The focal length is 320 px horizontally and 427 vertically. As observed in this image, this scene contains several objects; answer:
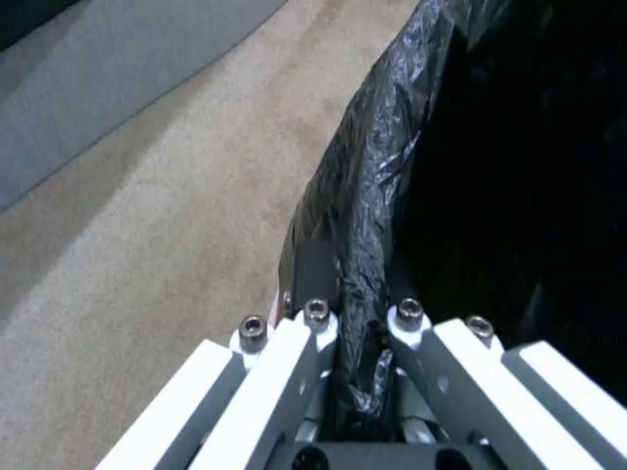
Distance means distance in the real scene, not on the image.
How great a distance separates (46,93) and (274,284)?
380mm

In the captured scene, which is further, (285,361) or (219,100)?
(219,100)

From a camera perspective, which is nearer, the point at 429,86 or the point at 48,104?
the point at 429,86

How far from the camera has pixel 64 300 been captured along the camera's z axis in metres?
0.435

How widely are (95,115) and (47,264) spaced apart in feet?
0.635

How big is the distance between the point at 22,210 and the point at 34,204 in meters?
0.015

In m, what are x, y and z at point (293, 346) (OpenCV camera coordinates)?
(-0.005, 0.022, 0.083)

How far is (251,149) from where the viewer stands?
1.981 feet

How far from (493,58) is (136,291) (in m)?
0.475

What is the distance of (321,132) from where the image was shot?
0.651 metres

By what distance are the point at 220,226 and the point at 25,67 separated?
0.952 ft

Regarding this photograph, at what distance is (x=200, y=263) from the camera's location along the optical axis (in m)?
0.491

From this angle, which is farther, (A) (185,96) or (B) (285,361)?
(A) (185,96)

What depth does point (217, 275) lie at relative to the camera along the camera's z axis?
0.487m

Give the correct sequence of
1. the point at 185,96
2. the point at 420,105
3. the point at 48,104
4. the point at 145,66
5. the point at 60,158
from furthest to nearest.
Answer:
1. the point at 185,96
2. the point at 145,66
3. the point at 60,158
4. the point at 48,104
5. the point at 420,105

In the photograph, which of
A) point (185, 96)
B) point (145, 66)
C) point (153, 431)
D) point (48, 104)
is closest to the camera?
point (153, 431)

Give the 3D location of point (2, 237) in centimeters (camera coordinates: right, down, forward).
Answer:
(-45.1, 0.2, 45.7)

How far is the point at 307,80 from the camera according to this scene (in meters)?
0.715

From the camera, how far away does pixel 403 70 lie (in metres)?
0.115

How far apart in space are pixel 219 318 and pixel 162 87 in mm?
372

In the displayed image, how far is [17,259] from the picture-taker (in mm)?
447

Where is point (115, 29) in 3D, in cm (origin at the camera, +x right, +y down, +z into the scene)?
(-30.4, -23.8, 48.3)

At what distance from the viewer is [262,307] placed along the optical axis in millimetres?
477
